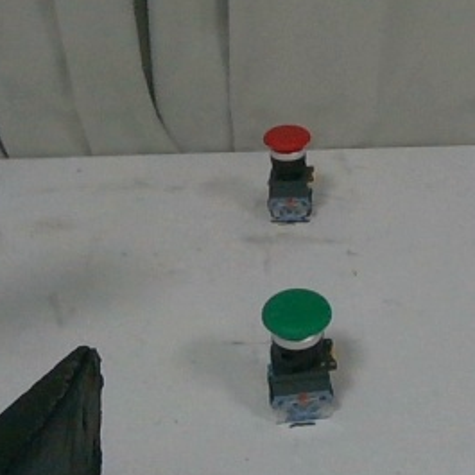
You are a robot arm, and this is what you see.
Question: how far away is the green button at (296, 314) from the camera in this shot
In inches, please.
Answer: 15.4 in or so.

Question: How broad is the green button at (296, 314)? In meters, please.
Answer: I'd say 0.038 m.

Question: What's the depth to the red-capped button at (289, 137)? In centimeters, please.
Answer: About 57.6 cm.

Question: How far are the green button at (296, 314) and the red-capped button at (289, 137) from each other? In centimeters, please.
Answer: Roughly 21.4 cm.

